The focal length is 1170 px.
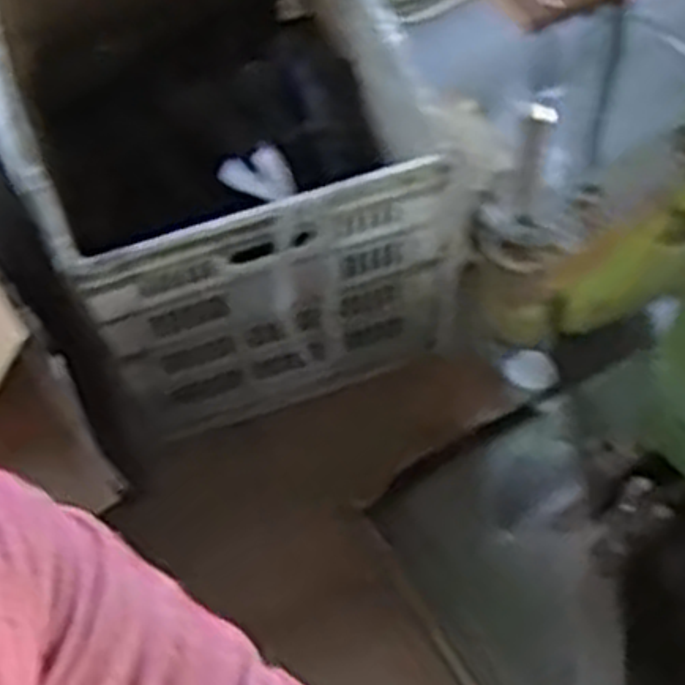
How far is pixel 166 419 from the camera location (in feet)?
5.115

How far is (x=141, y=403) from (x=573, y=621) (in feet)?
1.992

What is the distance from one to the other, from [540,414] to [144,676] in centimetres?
122.4

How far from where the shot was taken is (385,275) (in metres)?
1.496

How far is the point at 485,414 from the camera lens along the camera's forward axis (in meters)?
1.603

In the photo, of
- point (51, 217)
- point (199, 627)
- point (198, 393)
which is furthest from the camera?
point (198, 393)

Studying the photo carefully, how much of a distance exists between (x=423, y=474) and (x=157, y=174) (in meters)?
0.584

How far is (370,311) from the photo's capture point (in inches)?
60.82

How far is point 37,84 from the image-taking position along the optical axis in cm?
175.7

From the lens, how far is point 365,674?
1.541 meters

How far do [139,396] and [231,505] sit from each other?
22.0 centimetres

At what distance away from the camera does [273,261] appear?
1.385 m

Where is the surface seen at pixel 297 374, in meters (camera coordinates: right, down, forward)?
(-0.062, 0.045, 1.595)

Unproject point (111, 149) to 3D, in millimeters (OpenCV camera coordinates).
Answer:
(-335, -278, 1690)

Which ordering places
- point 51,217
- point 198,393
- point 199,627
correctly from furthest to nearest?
point 198,393
point 51,217
point 199,627

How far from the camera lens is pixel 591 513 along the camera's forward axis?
1.413 meters

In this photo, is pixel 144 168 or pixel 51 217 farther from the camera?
pixel 144 168

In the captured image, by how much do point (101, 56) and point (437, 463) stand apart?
804 mm

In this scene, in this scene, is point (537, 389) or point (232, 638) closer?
point (232, 638)

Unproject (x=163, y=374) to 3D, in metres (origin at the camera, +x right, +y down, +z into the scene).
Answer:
(-0.230, 0.042, 1.494)

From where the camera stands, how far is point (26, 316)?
109.7 cm

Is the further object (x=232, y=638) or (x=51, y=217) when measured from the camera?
(x=51, y=217)

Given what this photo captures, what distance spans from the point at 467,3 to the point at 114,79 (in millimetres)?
546
